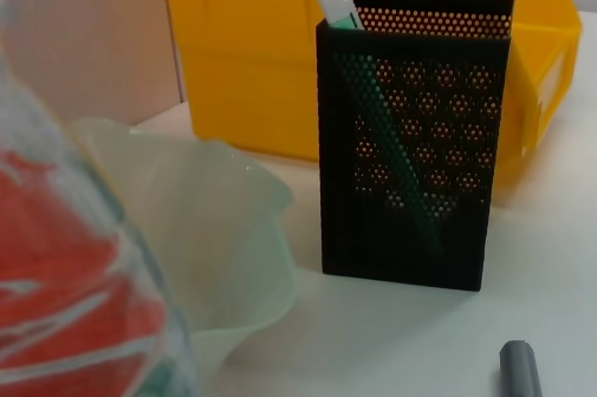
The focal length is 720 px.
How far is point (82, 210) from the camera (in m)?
0.09
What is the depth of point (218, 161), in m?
0.30
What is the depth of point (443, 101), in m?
0.27
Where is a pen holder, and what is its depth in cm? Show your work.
Location: (408, 141)
Opposite edges: (319, 127), (496, 143)
Apparent span = √((496 - 319)² + (143 - 127)²) = 178 px
Actual span ≈ 7.0 cm
Distance from the camera = focal length × actual span / apparent span = 720 × 7.0 / 178 = 28.3 cm
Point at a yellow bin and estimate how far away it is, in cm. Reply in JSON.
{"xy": [255, 49], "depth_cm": 39.6}
